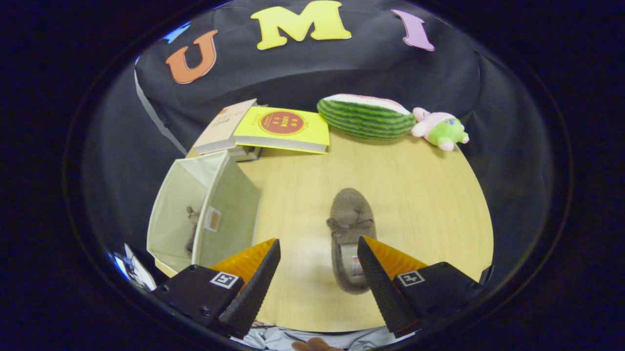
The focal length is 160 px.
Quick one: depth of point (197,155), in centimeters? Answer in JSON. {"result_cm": 54.0}
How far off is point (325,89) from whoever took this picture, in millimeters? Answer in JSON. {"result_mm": 543}
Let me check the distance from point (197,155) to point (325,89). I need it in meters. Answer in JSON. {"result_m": 0.638}
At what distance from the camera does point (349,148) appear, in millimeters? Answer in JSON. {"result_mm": 454}
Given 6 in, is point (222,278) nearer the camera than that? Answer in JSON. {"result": true}
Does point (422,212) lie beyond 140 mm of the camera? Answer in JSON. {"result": true}
